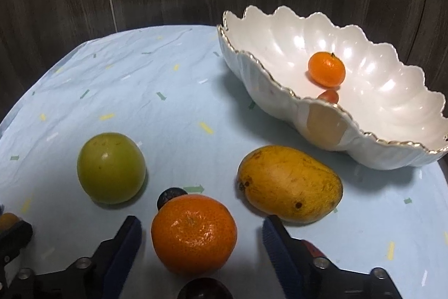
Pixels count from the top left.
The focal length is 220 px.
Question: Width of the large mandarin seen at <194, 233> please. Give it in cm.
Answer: around 4.4 centimetres

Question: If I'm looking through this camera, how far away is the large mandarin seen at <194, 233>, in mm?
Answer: around 101 millimetres

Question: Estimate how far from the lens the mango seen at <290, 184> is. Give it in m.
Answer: around 0.119 metres

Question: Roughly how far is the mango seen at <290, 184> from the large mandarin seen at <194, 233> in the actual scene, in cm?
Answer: around 6.1 centimetres

